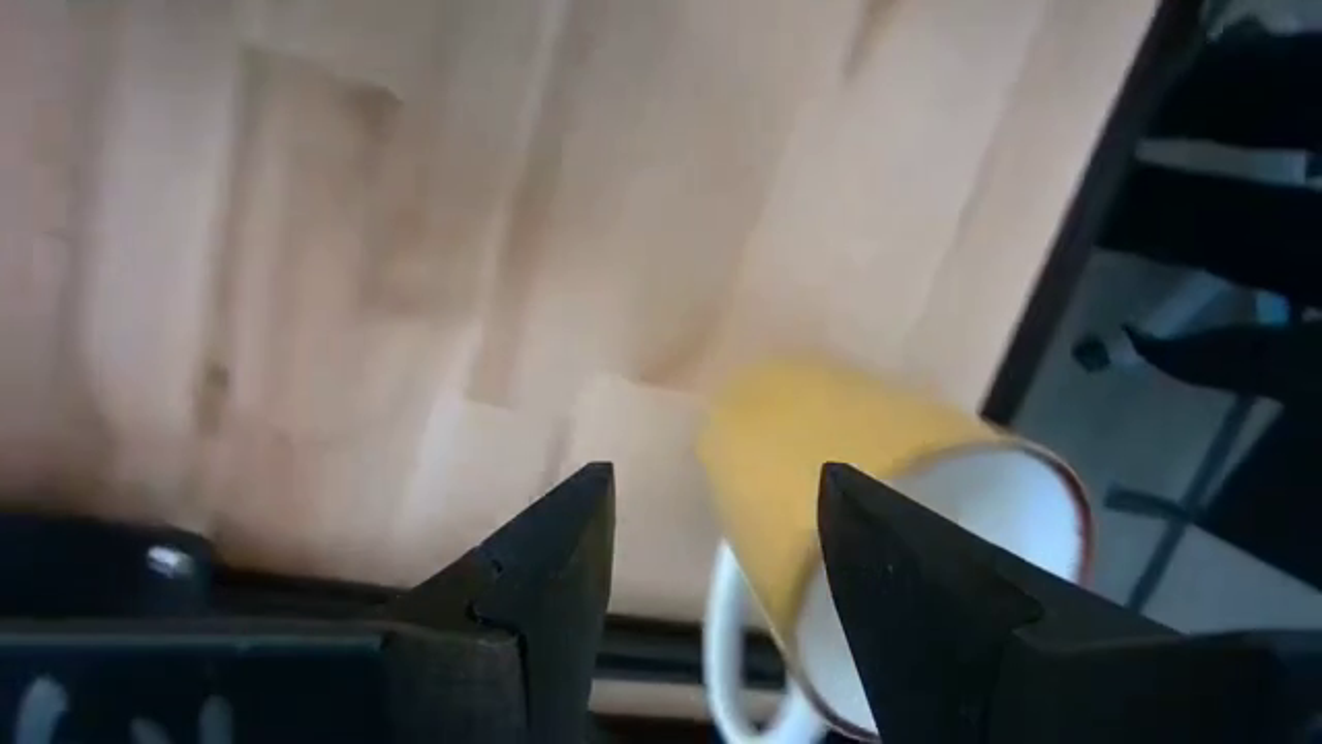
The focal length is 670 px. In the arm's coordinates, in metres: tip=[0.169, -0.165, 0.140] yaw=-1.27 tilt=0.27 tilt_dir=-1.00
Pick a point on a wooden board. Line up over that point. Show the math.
Wooden board: pixel (416, 234)
Spot straight below the gripper: (588, 322)
Gap right in the image ≈ -0.059 m
Gap up in the image ≈ 0.034 m
Image right, in the arm's axes = (cos(yaw), sin(yaw)) = (cos(-1.27), sin(-1.27)) = (0.296, -0.955)
Image up, in the arm's axes = (-sin(yaw), cos(yaw)) = (0.955, 0.296)
Move = gap right × image right + gap up × image up = -0.059 × (0.296, -0.955) + 0.034 × (0.955, 0.296) = (0.015, 0.066) m
Target = tip + move = (0.169, -0.165) + (0.015, 0.066) = (0.184, -0.099) m
Length of the move = √(0.015² + 0.066²) = 0.068 m
Already lined up (within 0.02 m)? 0.068 ≥ 0.02, so no
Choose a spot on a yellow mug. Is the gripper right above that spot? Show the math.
Yellow mug: pixel (823, 406)
Spot straight below the gripper: (588, 322)
Gap right in the image ≈ 0.068 m
Gap up in the image ≈ -0.022 m
Image right, in the arm's axes = (cos(yaw), sin(yaw)) = (cos(-1.27), sin(-1.27)) = (0.296, -0.955)
Image up, in the arm's axes = (-sin(yaw), cos(yaw)) = (0.955, 0.296)
Move = gap right × image right + gap up × image up = 0.068 × (0.296, -0.955) + (-0.022) × (0.955, 0.296) = (-0.001, -0.071) m
Target = tip + move = (0.169, -0.165) + (-0.001, -0.071) = (0.168, -0.236) m
Length of the move = √((-0.001)² + (-0.071)²) = 0.071 m
Lined up (within 0.02 m)? 0.071 ≥ 0.02, so no
